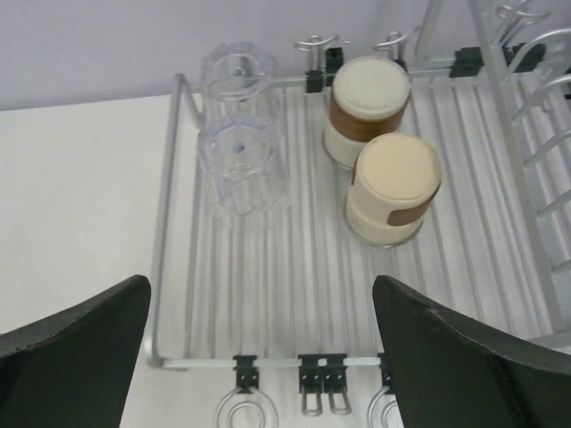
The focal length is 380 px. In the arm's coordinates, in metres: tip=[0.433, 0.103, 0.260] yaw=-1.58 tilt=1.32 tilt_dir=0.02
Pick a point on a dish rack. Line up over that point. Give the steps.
Dish rack: at (277, 297)
Where the gripper would land: (292, 358)
Error right in the picture ≈ -0.014 m
Error up in the picture ≈ 0.061 m
Picture right, in the arm's axes = (cos(yaw), sin(yaw)) = (cos(-1.58), sin(-1.58)) = (-0.009, -1.000)
Picture up, in the arm's axes = (-sin(yaw), cos(yaw)) = (1.000, -0.009)
Move = error right · picture right + error up · picture up = -0.014 · (-0.009, -1.000) + 0.061 · (1.000, -0.009) = (0.061, 0.013) m
New position = tip + move = (0.433, 0.103) + (0.061, 0.013) = (0.494, 0.116) m
Length of the move = √(0.061² + 0.013²) = 0.062 m
Lined up to begin with (within 0.02 m)? 0.062 ≥ 0.02, so no
